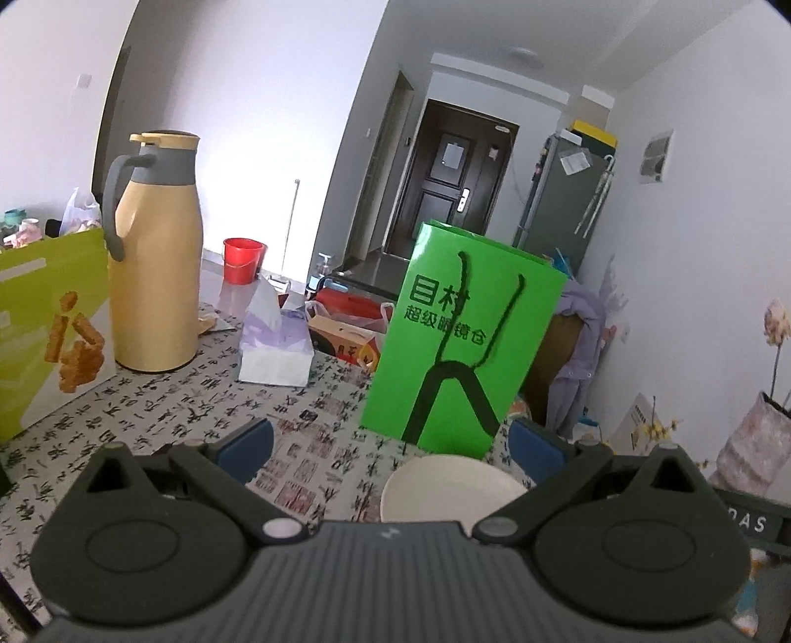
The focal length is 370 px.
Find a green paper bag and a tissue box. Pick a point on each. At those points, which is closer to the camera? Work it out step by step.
Green paper bag: pixel (476, 300), depth ~ 42.5 cm
Tissue box: pixel (276, 355), depth ~ 51.2 cm
Depths: 42.5 < 51.2
Closer: green paper bag
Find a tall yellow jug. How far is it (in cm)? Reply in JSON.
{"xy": [154, 231], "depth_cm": 38.5}
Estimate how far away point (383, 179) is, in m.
4.101
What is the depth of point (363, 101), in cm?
253.9
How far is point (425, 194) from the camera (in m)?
4.811
